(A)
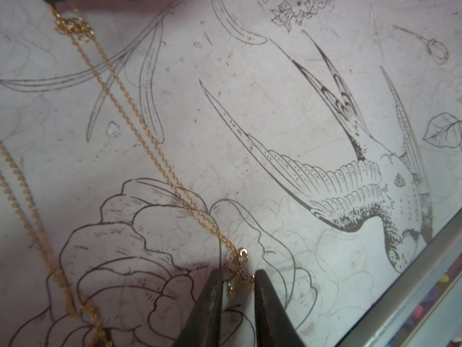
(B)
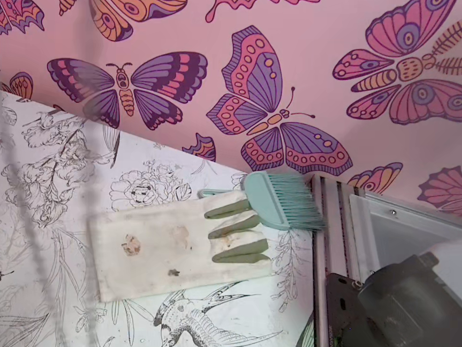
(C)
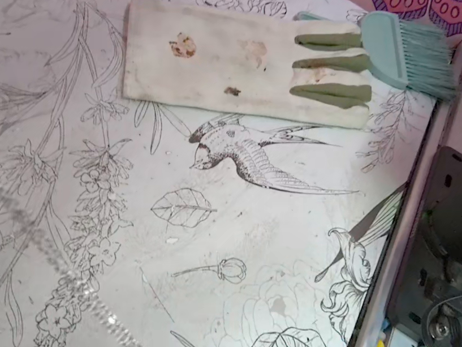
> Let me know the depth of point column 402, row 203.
Point column 402, row 203 sits about 35.7 cm away.
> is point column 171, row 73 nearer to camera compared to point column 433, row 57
Yes.
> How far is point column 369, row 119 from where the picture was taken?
Point column 369, row 119 sits about 39.7 cm away.
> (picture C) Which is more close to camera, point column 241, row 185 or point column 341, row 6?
Point column 241, row 185 is in front.
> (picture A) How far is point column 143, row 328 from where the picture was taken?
I'd say 9.3 cm.
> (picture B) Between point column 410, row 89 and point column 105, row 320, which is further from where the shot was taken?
Looks like point column 410, row 89.
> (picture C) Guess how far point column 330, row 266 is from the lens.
About 30.0 cm from the camera.
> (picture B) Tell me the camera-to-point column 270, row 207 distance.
The depth is 55.2 cm.
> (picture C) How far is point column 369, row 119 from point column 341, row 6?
19.0 cm or so.
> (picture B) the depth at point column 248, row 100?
58.9 cm.
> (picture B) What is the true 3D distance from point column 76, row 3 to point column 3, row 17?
My estimate is 17.5 cm.
